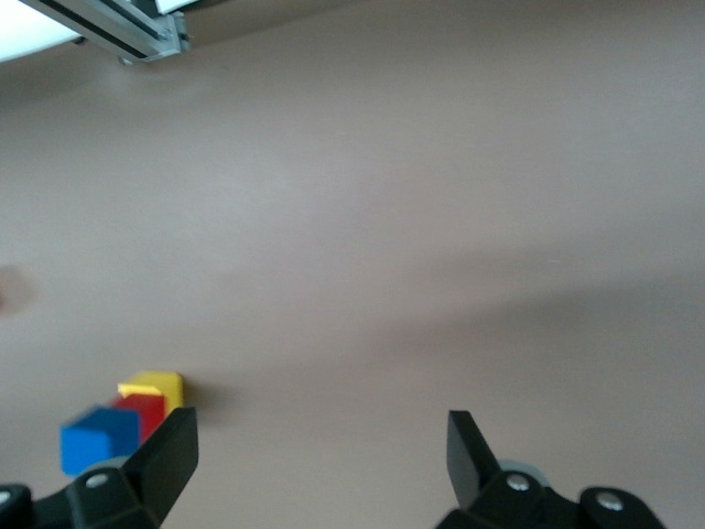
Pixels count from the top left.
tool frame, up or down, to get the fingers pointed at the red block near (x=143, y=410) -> Down.
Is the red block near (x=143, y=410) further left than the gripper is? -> Yes.
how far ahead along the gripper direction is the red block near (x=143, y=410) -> 28.7 cm.
